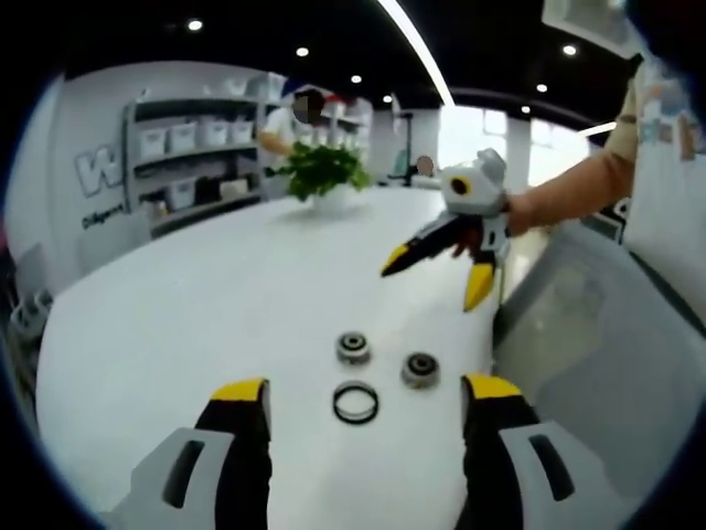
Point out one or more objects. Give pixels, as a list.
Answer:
- ring [355,403]

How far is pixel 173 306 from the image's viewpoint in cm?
33.1

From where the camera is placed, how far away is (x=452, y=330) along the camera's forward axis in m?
0.301

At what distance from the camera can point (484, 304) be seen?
0.354 m

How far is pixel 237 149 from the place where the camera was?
2.007m

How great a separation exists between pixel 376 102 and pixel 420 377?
17.877 feet

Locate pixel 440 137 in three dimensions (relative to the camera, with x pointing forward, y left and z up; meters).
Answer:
(4.122, -1.659, 2.774)

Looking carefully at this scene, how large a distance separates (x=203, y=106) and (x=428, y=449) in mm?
2718

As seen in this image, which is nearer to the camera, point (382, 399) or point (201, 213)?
point (382, 399)

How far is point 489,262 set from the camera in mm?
223

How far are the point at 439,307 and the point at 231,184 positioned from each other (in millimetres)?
2449

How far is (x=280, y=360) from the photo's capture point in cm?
25.2

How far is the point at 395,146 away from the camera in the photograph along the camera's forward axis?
14.333 ft

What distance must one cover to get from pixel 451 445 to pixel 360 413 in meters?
0.093

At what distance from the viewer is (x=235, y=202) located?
2.362 m

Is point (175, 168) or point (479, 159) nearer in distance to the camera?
point (479, 159)

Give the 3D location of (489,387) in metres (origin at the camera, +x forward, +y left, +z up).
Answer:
(0.083, -0.057, -0.051)

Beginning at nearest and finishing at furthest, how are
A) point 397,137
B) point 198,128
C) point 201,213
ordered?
point 198,128 < point 201,213 < point 397,137
